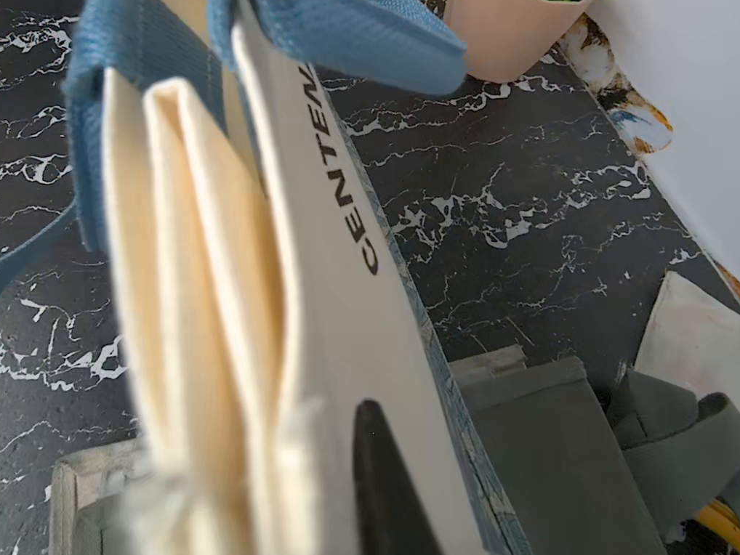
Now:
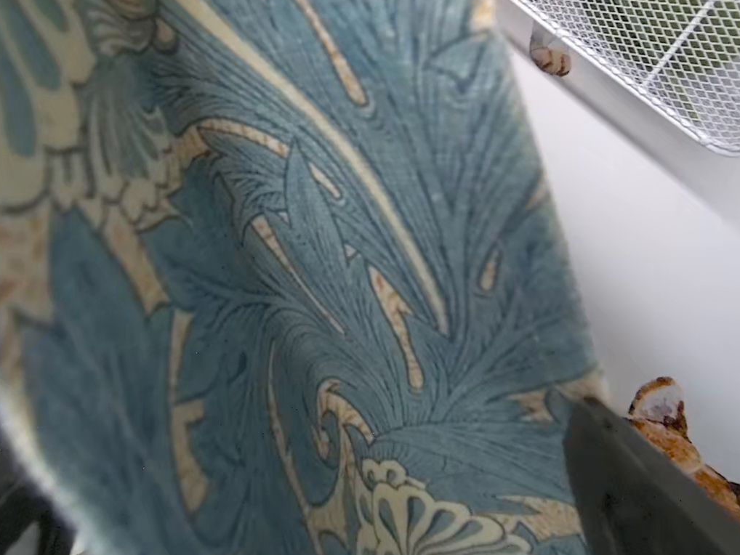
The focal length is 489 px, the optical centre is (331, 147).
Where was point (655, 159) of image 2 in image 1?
out of view
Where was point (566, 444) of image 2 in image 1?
moved
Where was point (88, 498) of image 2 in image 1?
moved
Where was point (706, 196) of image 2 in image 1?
out of view
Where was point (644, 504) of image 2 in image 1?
on the gripper
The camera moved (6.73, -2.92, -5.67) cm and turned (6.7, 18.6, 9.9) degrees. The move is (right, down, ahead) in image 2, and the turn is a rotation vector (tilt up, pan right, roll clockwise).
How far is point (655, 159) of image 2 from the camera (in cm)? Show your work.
Same point in image 1: out of view, so can't triangulate
Depth ≈ 43.4 cm
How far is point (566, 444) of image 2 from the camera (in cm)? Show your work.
Same point in image 1: it moved, so can't triangulate
Depth ≈ 9.4 cm
